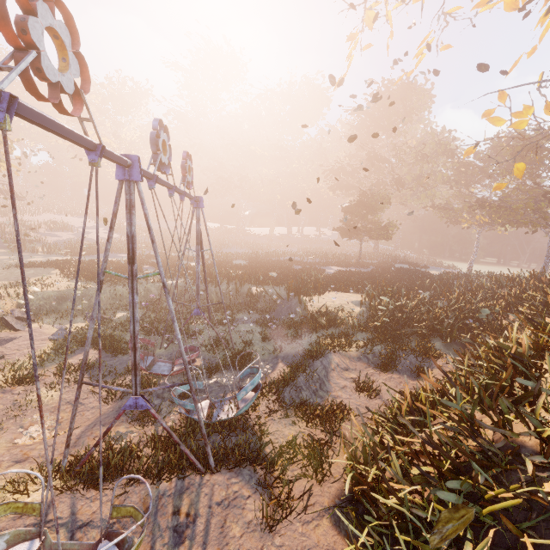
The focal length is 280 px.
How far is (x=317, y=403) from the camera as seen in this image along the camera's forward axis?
8656 mm

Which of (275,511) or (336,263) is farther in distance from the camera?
(336,263)

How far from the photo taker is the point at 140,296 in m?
17.9

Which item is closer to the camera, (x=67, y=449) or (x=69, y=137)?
(x=69, y=137)

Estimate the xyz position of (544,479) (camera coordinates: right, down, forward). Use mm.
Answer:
(3655, 2769, 3730)

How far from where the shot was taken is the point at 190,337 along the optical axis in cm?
1280

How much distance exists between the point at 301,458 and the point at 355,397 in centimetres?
329

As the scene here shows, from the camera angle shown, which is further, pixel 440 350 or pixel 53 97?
pixel 440 350

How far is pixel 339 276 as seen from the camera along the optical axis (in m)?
24.2

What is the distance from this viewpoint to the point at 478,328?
43.1 ft

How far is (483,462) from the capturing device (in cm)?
400

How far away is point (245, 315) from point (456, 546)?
520 inches

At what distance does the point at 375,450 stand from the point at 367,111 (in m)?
47.0

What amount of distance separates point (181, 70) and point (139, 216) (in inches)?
1275

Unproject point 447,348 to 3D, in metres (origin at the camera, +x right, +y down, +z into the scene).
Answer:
(7.91, 3.37, 12.62)

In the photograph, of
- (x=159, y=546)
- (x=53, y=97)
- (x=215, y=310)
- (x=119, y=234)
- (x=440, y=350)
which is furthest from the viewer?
(x=119, y=234)

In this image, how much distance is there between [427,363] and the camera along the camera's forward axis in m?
10.8

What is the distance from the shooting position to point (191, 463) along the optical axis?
19.6ft

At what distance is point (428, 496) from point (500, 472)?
1242 millimetres

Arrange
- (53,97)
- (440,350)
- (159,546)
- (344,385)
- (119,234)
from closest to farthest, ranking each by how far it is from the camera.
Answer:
(53,97)
(159,546)
(344,385)
(440,350)
(119,234)

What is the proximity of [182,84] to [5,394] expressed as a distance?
68.5m

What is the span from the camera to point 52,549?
427 centimetres

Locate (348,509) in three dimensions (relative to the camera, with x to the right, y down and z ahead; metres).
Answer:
(1.28, 4.08, 4.79)
